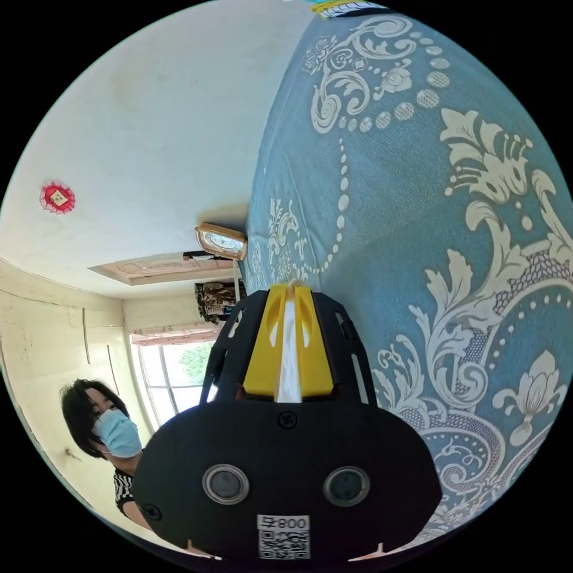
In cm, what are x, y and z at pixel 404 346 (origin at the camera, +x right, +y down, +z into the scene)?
(10.5, 4.9, 12.1)

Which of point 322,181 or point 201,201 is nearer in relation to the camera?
point 322,181

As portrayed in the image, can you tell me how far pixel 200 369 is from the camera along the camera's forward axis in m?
3.53

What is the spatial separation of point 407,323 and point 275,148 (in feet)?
1.77

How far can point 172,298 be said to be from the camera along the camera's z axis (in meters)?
3.38

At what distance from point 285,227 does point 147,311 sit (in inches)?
171.56

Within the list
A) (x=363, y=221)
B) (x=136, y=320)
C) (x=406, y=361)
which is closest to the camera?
(x=406, y=361)

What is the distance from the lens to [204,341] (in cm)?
341.5

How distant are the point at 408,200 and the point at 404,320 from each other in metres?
0.10

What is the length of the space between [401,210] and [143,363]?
5.27m

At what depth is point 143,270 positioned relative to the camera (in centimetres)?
191.6

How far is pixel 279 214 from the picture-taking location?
0.43 m

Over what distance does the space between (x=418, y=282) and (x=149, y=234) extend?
156.8 cm

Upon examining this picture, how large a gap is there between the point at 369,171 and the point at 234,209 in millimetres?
1027

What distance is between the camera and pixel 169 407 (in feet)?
10.44

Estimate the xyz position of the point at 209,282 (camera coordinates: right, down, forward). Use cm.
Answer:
(-138.8, -14.4, 287.4)

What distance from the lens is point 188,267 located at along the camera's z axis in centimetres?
221.9

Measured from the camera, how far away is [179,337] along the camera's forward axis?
3.33m

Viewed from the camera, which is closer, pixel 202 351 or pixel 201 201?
pixel 201 201

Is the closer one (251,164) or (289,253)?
(289,253)

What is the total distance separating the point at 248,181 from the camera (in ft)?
2.48

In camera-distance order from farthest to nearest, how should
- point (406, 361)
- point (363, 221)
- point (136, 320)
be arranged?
point (136, 320) → point (363, 221) → point (406, 361)

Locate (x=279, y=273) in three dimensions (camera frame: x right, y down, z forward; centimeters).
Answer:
(-1.8, -5.1, 50.3)
